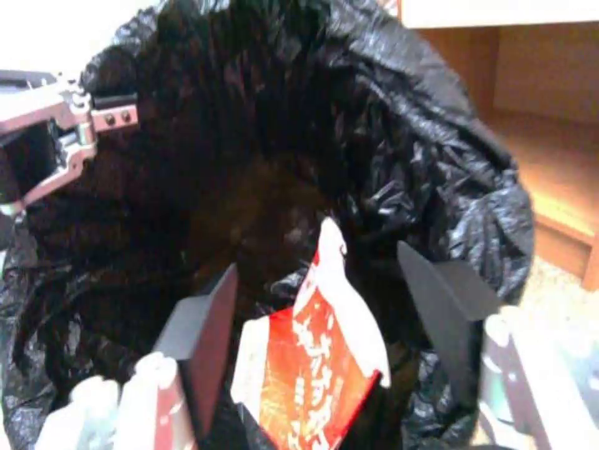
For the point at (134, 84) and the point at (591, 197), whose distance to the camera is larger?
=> point at (591, 197)
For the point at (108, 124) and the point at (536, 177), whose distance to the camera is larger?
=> point at (536, 177)
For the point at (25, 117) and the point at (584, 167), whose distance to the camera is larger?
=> point at (584, 167)
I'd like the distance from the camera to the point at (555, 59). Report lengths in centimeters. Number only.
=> 64.0
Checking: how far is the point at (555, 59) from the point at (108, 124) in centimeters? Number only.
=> 82.5
